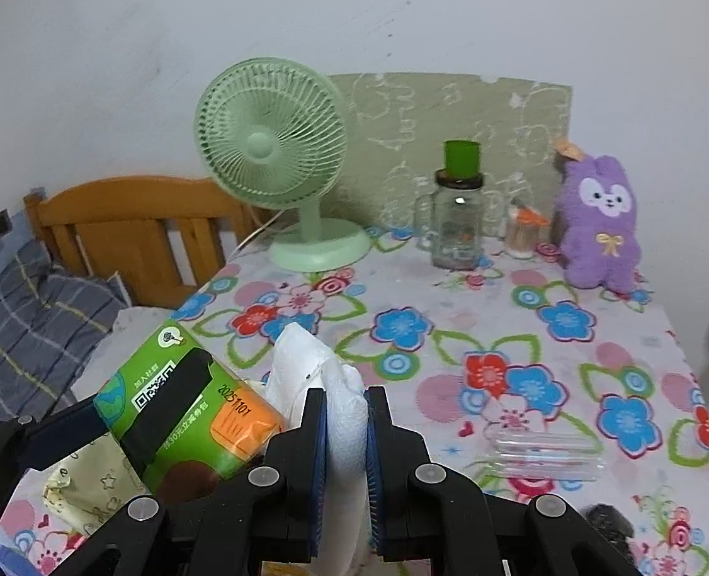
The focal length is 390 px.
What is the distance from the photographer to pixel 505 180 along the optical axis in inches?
24.24

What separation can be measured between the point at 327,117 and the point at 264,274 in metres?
0.268

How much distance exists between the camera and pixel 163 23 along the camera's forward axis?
598 mm

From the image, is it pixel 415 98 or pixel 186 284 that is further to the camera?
pixel 186 284

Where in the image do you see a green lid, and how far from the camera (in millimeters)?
(463,159), 497 millimeters

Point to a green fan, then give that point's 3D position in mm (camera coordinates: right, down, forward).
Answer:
(277, 153), at (-95, -168, 460)

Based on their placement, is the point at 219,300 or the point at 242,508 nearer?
the point at 242,508

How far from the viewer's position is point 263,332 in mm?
476

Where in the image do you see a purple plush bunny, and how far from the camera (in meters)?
[602,229], 0.480 meters

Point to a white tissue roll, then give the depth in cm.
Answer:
[339, 425], 11.4 cm

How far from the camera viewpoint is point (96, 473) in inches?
8.50

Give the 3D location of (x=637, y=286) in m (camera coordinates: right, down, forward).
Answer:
(0.457, -0.007, 0.505)

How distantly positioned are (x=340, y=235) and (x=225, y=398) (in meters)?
0.542

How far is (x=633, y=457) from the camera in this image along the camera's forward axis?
267 millimetres

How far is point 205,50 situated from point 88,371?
63.6 centimetres

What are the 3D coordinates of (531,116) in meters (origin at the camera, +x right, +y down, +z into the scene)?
(0.290, -0.281, 0.544)

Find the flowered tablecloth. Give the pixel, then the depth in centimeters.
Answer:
(472,324), 46.0 centimeters

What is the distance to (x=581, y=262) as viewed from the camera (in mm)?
497

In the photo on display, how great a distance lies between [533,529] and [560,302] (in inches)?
19.43

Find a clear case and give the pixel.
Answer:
(545,456)

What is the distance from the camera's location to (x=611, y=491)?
0.246 metres

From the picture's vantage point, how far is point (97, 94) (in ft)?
2.373

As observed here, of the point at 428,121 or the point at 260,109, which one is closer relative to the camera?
the point at 260,109
